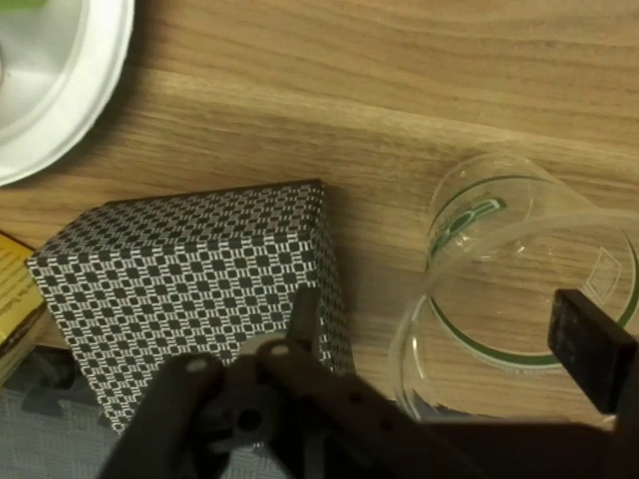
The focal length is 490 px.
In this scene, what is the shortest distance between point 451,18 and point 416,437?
0.551ft

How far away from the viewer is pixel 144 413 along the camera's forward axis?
96mm

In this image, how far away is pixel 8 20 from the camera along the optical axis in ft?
0.689

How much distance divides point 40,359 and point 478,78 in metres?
0.339

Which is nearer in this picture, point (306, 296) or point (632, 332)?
point (306, 296)

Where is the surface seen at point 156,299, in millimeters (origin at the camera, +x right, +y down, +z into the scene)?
(-64, 24, 196)

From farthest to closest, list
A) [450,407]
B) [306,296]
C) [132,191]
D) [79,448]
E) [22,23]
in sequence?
[79,448], [450,407], [132,191], [22,23], [306,296]

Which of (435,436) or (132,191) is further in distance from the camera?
(132,191)

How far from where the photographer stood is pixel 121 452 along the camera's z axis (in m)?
0.087

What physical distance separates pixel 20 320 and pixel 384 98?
0.631 ft

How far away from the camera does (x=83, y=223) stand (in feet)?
0.711

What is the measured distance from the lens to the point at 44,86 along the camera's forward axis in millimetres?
214

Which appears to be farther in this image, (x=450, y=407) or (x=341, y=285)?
(x=450, y=407)

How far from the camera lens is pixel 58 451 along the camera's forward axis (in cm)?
39.5

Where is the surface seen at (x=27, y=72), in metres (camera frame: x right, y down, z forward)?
(-0.125, -0.072, 0.217)

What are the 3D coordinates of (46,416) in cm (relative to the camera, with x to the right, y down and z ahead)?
(-20.4, 13.3, 37.8)

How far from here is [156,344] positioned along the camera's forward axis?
0.208 metres

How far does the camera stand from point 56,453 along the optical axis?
0.397 m

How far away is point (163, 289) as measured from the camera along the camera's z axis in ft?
0.634

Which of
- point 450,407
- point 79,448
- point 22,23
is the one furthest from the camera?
point 79,448

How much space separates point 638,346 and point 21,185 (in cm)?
26.6

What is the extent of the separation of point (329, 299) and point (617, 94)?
0.482 feet

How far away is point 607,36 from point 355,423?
18.6 centimetres
